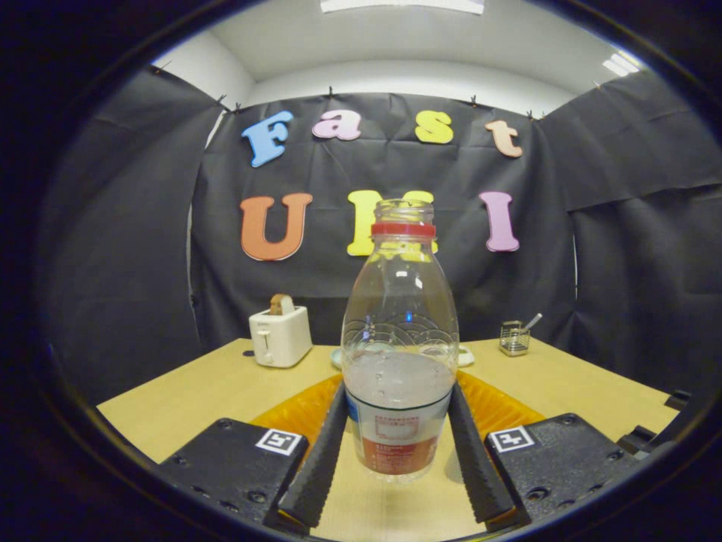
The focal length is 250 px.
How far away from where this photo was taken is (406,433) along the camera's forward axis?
96 millimetres

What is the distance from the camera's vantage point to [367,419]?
0.101 meters

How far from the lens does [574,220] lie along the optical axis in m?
0.882

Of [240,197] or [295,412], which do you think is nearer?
[295,412]

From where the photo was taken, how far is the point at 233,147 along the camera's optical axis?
99.5cm

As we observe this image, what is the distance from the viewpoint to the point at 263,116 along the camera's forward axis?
40.98 inches

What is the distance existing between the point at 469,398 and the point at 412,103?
1478 millimetres

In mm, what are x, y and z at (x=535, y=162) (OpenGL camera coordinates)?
(894, 685, -950)

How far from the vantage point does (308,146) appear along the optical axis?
1.002 metres

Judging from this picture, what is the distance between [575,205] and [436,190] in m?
0.763

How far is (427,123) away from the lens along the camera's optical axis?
1.011m

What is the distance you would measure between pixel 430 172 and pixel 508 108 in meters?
0.933

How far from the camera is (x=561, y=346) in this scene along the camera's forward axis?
0.857 metres

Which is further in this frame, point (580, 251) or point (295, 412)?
point (580, 251)

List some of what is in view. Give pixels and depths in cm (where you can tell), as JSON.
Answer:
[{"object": "orange ribbed coaster", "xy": [287, 418], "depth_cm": 9.0}, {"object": "clear plastic bottle", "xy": [399, 315]}, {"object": "wooden table", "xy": [207, 392], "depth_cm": 43.3}, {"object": "white toaster", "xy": [280, 335], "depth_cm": 62.3}, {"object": "small wire holder", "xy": [514, 337]}]

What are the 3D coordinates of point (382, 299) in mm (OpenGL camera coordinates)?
(9, -13, -102)

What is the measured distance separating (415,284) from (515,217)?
1102mm

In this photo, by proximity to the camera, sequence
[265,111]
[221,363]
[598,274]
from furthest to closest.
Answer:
[265,111], [598,274], [221,363]
